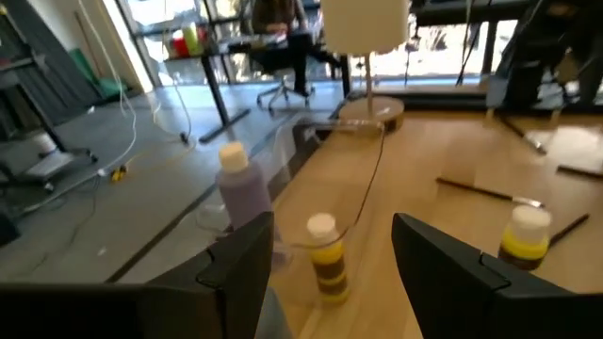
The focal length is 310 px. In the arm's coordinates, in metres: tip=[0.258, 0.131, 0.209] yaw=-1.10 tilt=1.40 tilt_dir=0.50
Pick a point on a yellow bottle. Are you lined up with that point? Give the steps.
Yellow bottle: pixel (325, 255)
Spot straight below the gripper: below the picture
Gap right in the picture ≈ -0.013 m
Gap up in the picture ≈ 0.125 m
Picture right, in the arm's axes = (cos(yaw), sin(yaw)) = (cos(-1.10), sin(-1.10)) = (0.454, -0.891)
Picture up, in the arm's axes = (-sin(yaw), cos(yaw)) = (0.891, 0.454)
Move = gap right · picture right + gap up · picture up = -0.013 · (0.454, -0.891) + 0.125 · (0.891, 0.454) = (0.105, 0.068) m
New position = tip + move = (0.258, 0.131) + (0.105, 0.068) = (0.363, 0.199) m
Distance to move = √(0.105² + 0.068²) = 0.125 m
Lined up (within 0.02 m)? 0.125 ≥ 0.02, so no
